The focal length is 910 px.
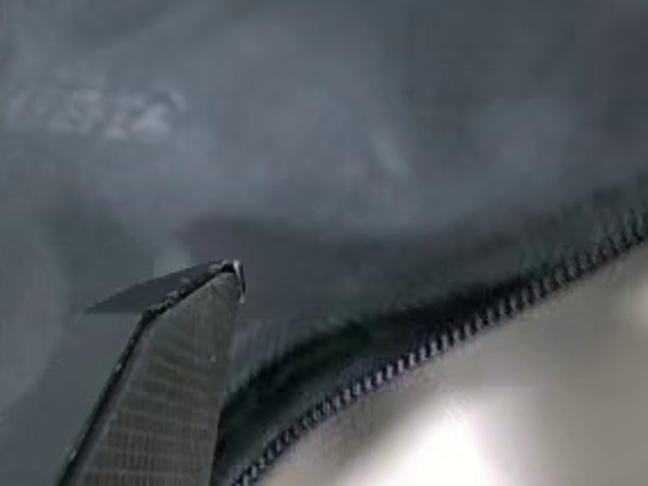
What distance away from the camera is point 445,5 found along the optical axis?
0.132 metres

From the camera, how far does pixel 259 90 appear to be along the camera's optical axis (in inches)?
6.14

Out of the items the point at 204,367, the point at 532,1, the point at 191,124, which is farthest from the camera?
the point at 191,124

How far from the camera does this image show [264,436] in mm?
136

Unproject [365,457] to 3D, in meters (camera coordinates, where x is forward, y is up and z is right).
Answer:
(0.130, -0.031, 0.006)

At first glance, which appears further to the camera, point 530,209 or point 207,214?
point 207,214

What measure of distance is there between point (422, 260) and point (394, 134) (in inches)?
0.77

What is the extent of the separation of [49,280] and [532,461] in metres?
0.086

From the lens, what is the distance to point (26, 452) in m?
0.067

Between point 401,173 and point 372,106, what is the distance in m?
0.015

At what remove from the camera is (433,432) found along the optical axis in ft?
0.417

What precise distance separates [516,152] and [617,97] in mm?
15

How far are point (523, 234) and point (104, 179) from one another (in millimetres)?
77

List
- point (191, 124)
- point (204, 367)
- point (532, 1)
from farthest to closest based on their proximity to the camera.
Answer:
1. point (191, 124)
2. point (532, 1)
3. point (204, 367)

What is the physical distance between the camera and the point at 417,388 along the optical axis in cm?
13.0

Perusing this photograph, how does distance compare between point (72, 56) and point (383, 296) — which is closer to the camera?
point (383, 296)

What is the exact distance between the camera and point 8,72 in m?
0.180

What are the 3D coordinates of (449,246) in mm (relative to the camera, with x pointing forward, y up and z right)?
(119, 0, 17)

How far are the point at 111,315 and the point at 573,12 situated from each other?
3.00 inches

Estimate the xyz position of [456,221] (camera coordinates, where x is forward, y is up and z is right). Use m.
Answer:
(0.118, 0.003, 0.018)

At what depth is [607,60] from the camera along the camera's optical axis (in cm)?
11.7

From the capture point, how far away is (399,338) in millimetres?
128
